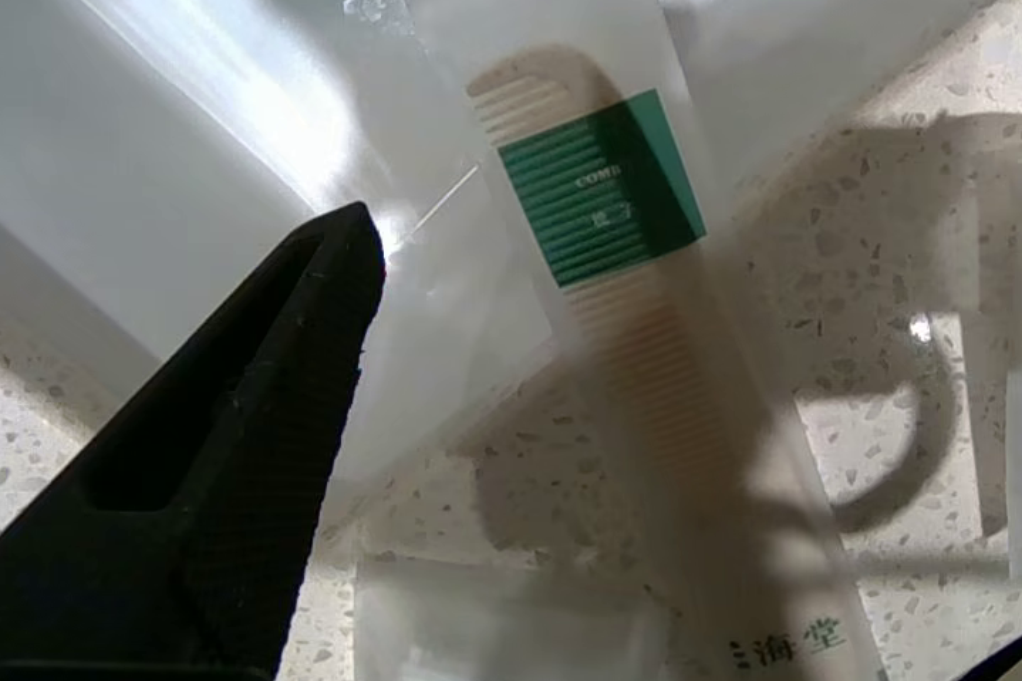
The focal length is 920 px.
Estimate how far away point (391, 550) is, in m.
0.192
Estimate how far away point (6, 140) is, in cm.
19.9
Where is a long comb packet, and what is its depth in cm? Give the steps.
Location: (614, 249)
Endpoints: (541, 295), (727, 232)
Size in pixels = √((727 - 541)² + (295 - 232)²) = 196 px
Physical size ≈ 3.6 cm
Distance from the camera = focal length · physical size / size in pixels = 920 · 3.6 / 196 = 16.9 cm
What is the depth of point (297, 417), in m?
0.097
